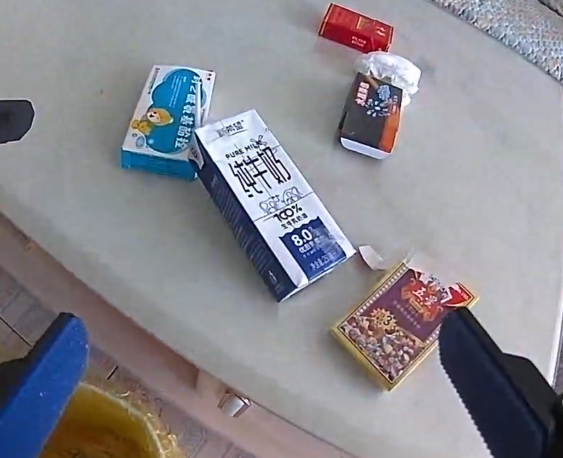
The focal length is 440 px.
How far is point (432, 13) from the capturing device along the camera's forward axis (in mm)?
613

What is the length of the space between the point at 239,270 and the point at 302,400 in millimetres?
100

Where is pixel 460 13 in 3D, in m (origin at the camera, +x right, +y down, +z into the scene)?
(0.408, -0.472, 0.828)

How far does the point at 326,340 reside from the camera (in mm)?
290

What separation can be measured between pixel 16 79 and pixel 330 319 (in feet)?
1.19

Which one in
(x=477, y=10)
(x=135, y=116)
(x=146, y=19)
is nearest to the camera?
(x=135, y=116)

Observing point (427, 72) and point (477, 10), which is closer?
point (427, 72)

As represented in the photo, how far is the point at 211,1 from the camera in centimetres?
48.6

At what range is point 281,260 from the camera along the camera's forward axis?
26.8cm

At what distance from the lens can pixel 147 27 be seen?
16.93 inches

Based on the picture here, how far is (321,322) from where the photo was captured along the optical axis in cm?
29.6

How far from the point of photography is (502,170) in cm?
43.3

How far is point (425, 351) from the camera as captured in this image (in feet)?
0.87

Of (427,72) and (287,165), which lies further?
(427,72)

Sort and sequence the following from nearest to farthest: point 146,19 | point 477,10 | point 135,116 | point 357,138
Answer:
point 135,116
point 357,138
point 146,19
point 477,10

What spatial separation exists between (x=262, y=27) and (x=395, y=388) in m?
0.41

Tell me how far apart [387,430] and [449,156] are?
0.28 metres

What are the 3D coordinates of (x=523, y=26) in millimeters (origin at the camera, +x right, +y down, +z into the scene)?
(602, -483, 866)

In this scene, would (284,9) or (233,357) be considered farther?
(284,9)

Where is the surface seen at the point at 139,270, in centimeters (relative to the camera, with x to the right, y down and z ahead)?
(-9.7, 2.9, 28.6)

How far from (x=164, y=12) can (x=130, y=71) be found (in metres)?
0.12

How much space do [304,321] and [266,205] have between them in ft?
0.28

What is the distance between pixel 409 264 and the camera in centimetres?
28.3
